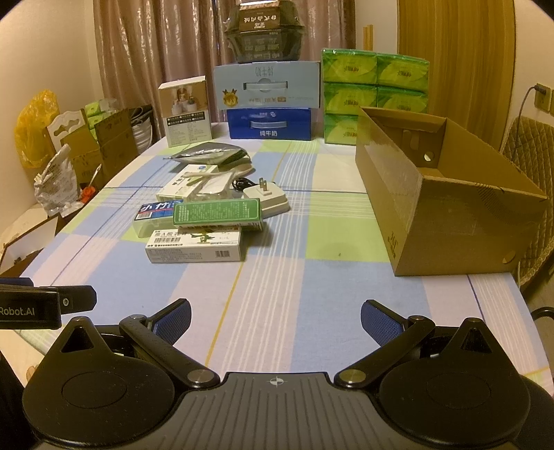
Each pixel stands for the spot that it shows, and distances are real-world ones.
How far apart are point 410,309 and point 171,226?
33.8cm

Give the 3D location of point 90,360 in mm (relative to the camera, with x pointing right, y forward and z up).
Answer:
(-51, 51, -33)

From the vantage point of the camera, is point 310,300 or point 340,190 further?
point 340,190

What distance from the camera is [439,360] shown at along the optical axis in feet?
0.183

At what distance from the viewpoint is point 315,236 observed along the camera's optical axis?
0.354 meters

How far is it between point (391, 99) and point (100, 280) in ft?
2.254

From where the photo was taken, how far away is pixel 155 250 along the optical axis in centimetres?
31.0

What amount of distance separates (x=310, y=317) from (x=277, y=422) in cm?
21.7

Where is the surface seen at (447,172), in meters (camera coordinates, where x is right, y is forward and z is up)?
(0.380, 0.471, 0.148)

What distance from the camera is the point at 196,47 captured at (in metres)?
1.265

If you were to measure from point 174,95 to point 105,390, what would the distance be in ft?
2.383

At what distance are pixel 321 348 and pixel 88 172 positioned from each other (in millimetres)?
1385

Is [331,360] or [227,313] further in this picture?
[227,313]

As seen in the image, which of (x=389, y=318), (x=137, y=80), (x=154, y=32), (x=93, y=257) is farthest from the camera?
(x=137, y=80)

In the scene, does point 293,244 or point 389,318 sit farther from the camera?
point 293,244

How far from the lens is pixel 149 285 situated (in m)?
0.292

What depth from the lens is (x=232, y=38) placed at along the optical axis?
50.2cm

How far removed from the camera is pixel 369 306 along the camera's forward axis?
0.118 meters

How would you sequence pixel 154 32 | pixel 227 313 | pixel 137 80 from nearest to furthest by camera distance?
pixel 227 313 < pixel 154 32 < pixel 137 80

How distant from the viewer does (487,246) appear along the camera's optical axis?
0.783ft

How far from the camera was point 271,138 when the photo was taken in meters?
0.664

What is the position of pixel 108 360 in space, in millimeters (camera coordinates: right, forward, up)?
(-45, 54, -33)

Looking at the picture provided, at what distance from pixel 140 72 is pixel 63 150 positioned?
0.928m
